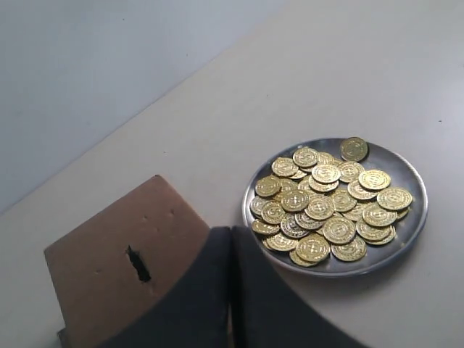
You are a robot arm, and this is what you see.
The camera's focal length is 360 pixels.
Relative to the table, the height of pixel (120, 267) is eleven centimetres.
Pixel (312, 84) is zero centimetres above the table.
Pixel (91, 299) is eleven centimetres above the table.
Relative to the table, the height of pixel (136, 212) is eleven centimetres.
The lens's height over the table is thirty-four centimetres.
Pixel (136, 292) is eleven centimetres above the table.
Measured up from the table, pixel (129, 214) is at eleven centimetres.
